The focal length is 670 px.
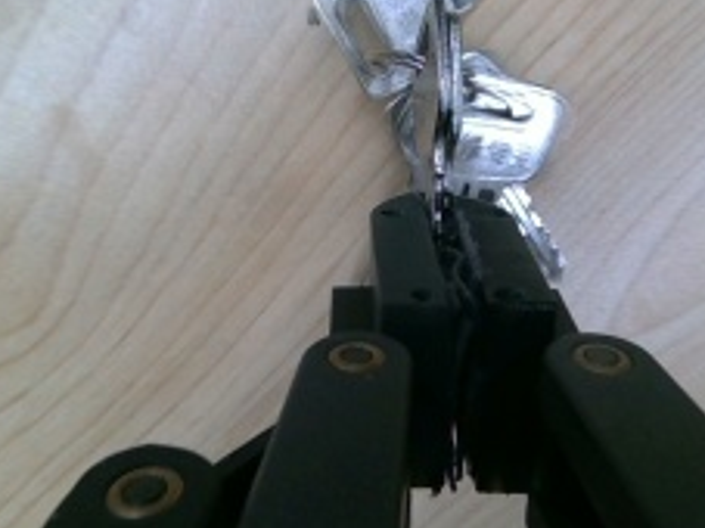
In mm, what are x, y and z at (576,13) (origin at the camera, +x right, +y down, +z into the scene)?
(41, -46, 121)

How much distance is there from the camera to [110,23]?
0.398 feet

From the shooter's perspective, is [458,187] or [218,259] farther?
[218,259]

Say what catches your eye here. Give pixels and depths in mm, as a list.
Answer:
- silver keys [442, 88]: 99 mm

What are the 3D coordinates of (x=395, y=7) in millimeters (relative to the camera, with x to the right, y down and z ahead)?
(8, -46, 119)

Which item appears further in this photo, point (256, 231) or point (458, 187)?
point (256, 231)

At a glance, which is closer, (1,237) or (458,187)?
(458,187)

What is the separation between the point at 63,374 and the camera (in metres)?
0.142

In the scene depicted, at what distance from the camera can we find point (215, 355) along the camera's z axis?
14.1cm

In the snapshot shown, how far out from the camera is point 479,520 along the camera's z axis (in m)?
0.153

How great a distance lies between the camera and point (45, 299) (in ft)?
0.450

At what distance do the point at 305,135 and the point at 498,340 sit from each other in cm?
6.2

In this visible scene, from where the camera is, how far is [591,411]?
0.066m

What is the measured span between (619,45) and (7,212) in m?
0.122

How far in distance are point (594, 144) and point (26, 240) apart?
113mm

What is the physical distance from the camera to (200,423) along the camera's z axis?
0.146m

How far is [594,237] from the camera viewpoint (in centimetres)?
13.4

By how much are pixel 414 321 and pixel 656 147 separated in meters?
0.075
